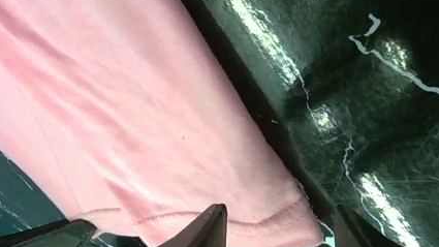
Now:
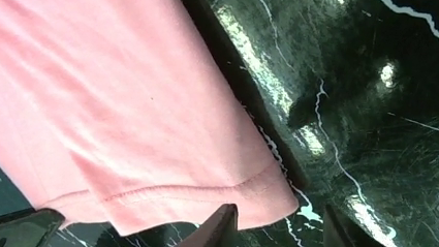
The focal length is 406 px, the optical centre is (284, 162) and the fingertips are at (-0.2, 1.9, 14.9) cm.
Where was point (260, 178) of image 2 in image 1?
[286, 214]
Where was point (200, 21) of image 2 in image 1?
[236, 79]
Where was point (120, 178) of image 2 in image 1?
[152, 203]
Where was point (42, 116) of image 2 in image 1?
[78, 147]
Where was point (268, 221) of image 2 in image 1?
out of view
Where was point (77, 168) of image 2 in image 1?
[111, 193]
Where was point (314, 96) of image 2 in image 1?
[343, 150]
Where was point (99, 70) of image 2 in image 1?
[133, 109]
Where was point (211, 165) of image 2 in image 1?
[239, 200]
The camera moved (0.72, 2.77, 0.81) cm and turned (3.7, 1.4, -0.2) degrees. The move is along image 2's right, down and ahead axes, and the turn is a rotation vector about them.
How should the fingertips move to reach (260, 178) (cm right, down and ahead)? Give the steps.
Match in image 1: (286, 214)
Lens distortion: small
Without the rotation = (286, 214) rotated by (-3.7, -1.4, 0.2) degrees = (276, 241)
Shift in y = 241 - 178 = 63 px
Pixels from centre = 241 - 162 = 79 px
Depth = (focal length × move down - pixels from centre × move ahead) / shift = (406 × 2.77 - 79 × 0.81) / 63 = (1124.62 - 63.99) / 63 = 1060.63 / 63 = 16.8 cm
Right of the camera = (x - centre x) × depth / focal length = (260 - 284) × 16.8 / 406 = -1.0 cm
Down from the camera = (y - centre y) × depth / focal length = (178 - 162) × 16.8 / 406 = 0.7 cm
Offset = (right, down, depth) - fingertips = (-1.0, 0.7, 16.8) - (-0.2, 1.9, 14.9) = (-0.8, -1.2, 1.9) cm
Would closing now pinch that exact spot? no
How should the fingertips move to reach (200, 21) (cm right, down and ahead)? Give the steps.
Match in image 1: (236, 79)
Lens distortion: small
Without the rotation = (236, 79) rotated by (-3.7, -1.4, 0.2) degrees = (227, 106)
Shift in y = 106 - 21 = 85 px
Pixels from centre = 106 - 162 = -56 px
Depth = (focal length × move down - pixels from centre × move ahead) / shift = (406 × 2.77 - (-56) × 0.81) / 85 = (1124.62 - (-45.36)) / 85 = 1169.98 / 85 = 13.8 cm
Right of the camera = (x - centre x) × depth / focal length = (200 - 284) × 13.8 / 406 = -2.9 cm
Down from the camera = (y - centre y) × depth / focal length = (21 - 162) × 13.8 / 406 = -4.8 cm
Offset = (right, down, depth) - fingertips = (-2.9, -4.8, 13.8) - (-0.2, 1.9, 14.9) = (-2.7, -6.7, -1.1) cm
Would closing now pinch that exact spot? no
